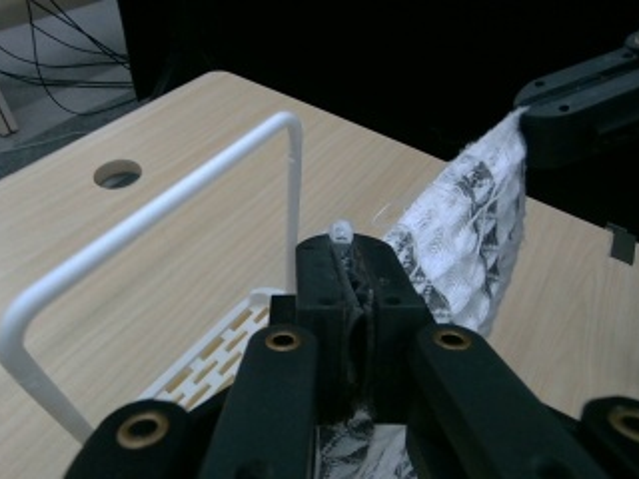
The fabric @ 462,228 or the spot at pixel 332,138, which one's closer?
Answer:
fabric @ 462,228
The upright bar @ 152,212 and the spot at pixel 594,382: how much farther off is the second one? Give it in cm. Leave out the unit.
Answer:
18.9
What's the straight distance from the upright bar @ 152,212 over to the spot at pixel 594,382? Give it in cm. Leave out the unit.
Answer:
35.0
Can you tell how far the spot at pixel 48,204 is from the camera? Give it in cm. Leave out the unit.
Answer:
41.1
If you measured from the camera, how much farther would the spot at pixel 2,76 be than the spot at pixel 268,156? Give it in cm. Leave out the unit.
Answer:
118.8
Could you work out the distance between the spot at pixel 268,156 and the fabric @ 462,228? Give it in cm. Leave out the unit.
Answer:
37.6
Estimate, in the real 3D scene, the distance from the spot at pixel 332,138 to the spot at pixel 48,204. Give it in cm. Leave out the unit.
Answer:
31.4
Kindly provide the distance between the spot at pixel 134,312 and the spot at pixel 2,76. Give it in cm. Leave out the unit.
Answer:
188.3
